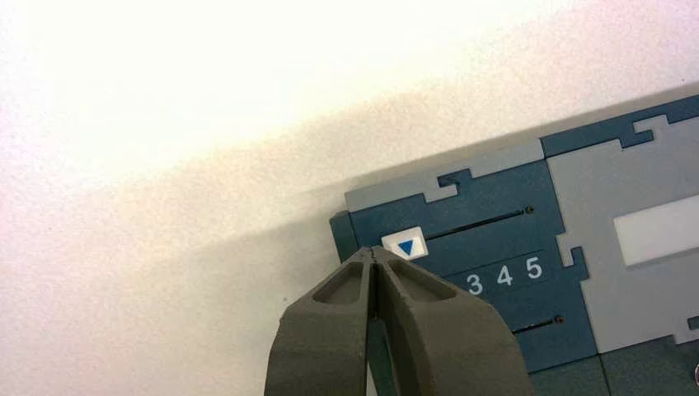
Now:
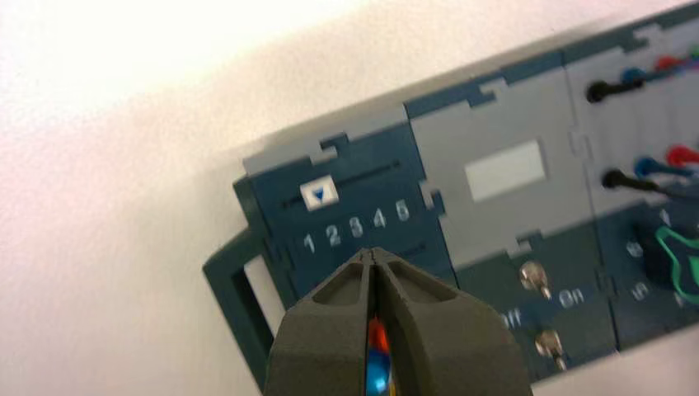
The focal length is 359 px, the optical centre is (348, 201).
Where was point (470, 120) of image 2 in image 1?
[622, 162]
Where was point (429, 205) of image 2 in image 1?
[569, 265]
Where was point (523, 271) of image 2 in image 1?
out of view
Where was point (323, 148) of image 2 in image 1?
[441, 184]
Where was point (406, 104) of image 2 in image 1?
[543, 141]
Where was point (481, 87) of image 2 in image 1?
[637, 126]
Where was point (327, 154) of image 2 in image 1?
[445, 192]
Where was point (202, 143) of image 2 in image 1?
[283, 182]
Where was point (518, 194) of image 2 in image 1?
[688, 260]
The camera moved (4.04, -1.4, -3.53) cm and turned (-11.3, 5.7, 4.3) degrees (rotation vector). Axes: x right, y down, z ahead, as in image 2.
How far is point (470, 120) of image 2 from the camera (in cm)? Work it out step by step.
In image 1: (622, 162)
Lens distortion: small
With the camera's turn undone = (622, 162) rotated by (11.3, -5.7, -4.3) degrees = (574, 74)
Parallax in x = 574 − 470 = 104 px
Pixels from centre = 574 − 348 = 226 px
Depth = (focal length × move right − pixels from centre × move ahead) ÷ parallax = (359 × 4.04 − 226 × (-3.53)) ÷ 104 = (1450.36 − (-797.78)) ÷ 104 = 2248.14 ÷ 104 = 21.6 cm
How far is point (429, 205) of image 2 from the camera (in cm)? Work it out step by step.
In image 1: (569, 265)
Lens distortion: small
With the camera's turn undone = (569, 265) rotated by (11.3, -5.7, -4.3) degrees = (522, 178)
Parallax in x = 522 − 429 = 93 px
Pixels from centre = 522 − 348 = 174 px
Depth = (focal length × move right − pixels from centre × move ahead) ÷ parallax = (359 × 4.04 − 174 × (-3.53)) ÷ 93 = (1450.36 − (-614.22)) ÷ 93 = 2064.58 ÷ 93 = 22.2 cm
